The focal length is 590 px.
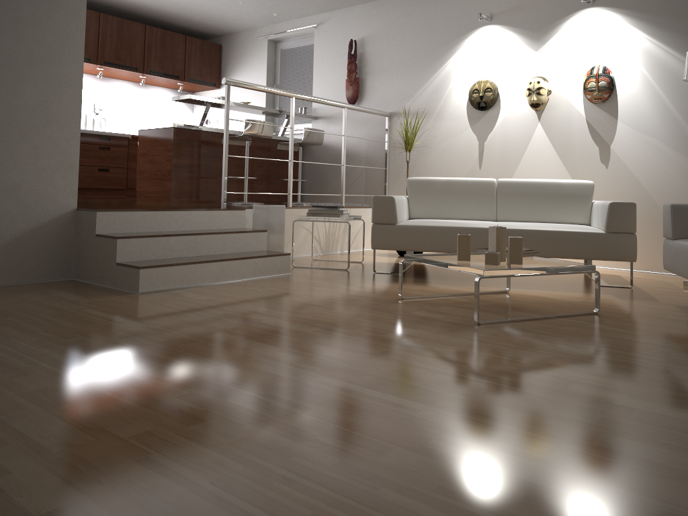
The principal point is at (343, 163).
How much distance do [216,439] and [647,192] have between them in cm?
448

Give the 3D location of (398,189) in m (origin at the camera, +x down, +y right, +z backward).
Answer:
(0.28, 0.60, -6.42)

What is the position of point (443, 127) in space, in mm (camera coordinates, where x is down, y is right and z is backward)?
(-373, 1029, -6110)

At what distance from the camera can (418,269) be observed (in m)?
4.64

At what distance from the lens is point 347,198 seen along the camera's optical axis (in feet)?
22.5

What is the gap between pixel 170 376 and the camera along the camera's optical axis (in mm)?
1852

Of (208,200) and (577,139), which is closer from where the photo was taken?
(577,139)

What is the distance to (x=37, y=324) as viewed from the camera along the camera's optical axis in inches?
98.7

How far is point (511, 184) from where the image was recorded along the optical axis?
469 centimetres

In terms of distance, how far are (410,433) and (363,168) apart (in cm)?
532

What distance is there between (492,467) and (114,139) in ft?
22.1

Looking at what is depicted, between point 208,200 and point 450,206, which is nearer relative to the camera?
point 450,206

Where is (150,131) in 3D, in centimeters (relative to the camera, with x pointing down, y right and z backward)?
(-34, -200, -609)

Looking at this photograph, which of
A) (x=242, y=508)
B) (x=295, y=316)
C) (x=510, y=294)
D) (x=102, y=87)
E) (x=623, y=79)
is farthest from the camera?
(x=102, y=87)

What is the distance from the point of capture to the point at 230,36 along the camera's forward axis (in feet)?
27.5

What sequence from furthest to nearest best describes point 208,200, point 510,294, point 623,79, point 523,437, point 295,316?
point 208,200 → point 623,79 → point 510,294 → point 295,316 → point 523,437

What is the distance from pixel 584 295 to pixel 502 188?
126 cm

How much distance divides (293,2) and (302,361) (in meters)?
5.49

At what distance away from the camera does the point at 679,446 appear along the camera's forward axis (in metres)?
1.42

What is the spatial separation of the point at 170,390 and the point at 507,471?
972mm

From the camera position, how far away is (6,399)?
162cm

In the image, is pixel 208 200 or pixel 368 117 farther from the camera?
pixel 368 117

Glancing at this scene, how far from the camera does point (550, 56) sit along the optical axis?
543cm
